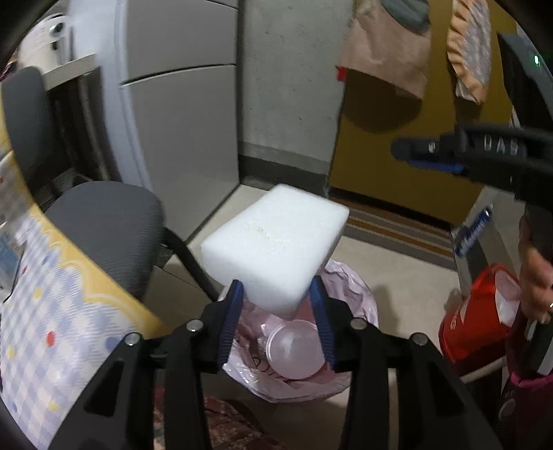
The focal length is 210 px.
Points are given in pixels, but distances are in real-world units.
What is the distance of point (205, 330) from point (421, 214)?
121.5 centimetres

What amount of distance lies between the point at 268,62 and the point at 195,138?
46.0 cm

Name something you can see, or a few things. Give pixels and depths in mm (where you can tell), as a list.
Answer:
- pink bag (356,294): 363 mm
- clear plastic lid (294,350)
- white foam block (273,242): 127 mm

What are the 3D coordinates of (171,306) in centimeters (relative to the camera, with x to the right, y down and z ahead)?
(-33.4, 23.4, 59.5)

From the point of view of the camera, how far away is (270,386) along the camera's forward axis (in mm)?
246

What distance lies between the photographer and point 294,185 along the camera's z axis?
3.454 feet

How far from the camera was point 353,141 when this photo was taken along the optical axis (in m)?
0.751

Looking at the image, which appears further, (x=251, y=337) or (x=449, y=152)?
(x=251, y=337)

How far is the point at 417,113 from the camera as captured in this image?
1.871 feet

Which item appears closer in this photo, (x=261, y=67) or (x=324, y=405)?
(x=324, y=405)

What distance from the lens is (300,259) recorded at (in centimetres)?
12.0

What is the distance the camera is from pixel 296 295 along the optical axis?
107 mm

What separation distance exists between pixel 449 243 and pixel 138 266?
4.012ft

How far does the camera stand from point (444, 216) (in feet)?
2.656

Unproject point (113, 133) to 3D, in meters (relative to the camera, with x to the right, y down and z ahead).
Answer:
(-0.473, -0.291, 0.435)

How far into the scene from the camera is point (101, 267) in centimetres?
14.2

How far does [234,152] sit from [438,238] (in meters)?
1.091

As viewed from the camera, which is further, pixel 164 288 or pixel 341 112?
pixel 341 112
